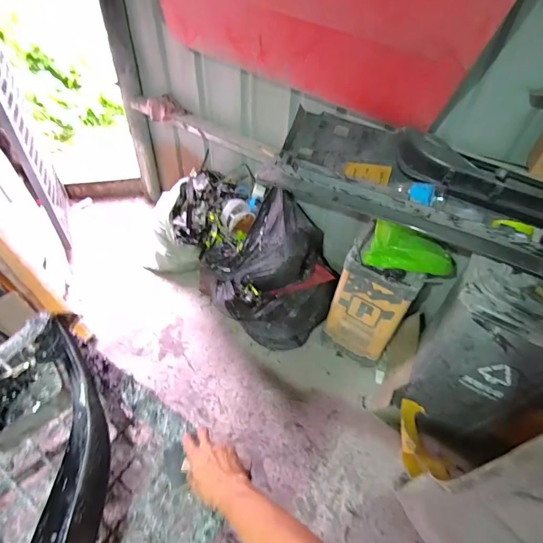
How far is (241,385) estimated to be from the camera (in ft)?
5.345

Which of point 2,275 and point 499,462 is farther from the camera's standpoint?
point 2,275

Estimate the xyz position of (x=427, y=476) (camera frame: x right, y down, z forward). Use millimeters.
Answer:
(575, 753, 1238)

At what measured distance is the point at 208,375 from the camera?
5.416 feet

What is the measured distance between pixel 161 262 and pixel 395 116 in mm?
1475

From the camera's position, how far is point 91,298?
73.87 inches

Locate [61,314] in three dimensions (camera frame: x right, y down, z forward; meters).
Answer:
(-0.438, 0.089, 0.702)

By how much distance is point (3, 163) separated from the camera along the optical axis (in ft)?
6.427

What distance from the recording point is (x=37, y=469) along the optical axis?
62.1cm

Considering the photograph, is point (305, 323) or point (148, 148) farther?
point (148, 148)

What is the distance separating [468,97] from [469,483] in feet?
4.223

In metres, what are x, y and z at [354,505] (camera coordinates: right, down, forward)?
(0.324, 0.912, 1.308)

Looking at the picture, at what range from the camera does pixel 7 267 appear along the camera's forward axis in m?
1.485

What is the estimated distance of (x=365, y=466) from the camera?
1.407 meters

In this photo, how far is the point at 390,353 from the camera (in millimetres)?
1705

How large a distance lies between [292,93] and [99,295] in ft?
4.892

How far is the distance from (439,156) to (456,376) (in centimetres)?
76.5

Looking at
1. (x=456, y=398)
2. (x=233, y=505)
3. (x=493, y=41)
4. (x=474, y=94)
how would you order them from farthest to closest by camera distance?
(x=456, y=398), (x=474, y=94), (x=493, y=41), (x=233, y=505)

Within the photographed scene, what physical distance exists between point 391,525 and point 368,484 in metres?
0.150

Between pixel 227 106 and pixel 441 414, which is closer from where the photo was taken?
pixel 441 414

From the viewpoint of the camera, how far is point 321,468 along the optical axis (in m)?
1.396

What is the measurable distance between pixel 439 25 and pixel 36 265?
89.05 inches

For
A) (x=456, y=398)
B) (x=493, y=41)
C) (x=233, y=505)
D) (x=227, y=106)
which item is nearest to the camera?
(x=233, y=505)
